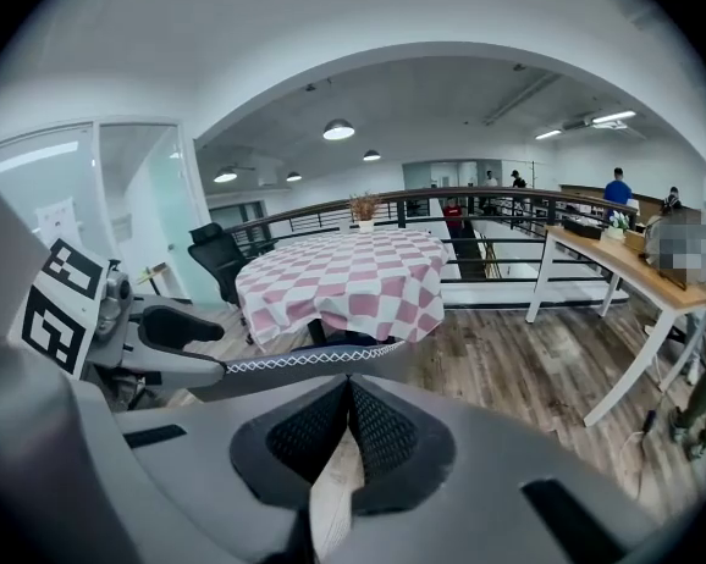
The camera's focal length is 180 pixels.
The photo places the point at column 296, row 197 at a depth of 5.7 metres.
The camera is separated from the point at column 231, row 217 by 4.8 metres.
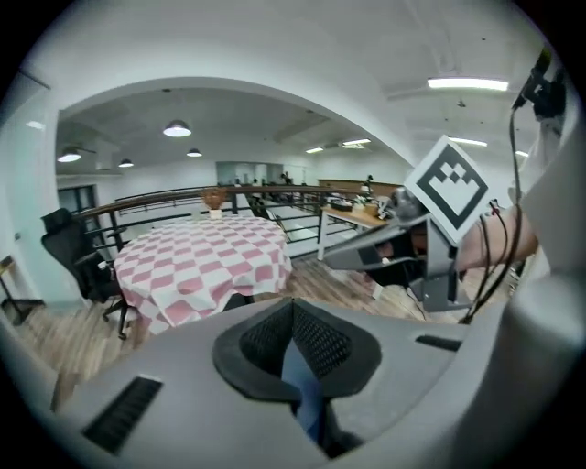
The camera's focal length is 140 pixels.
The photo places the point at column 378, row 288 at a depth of 1.2 metres.
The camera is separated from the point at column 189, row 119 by 2.9 metres.
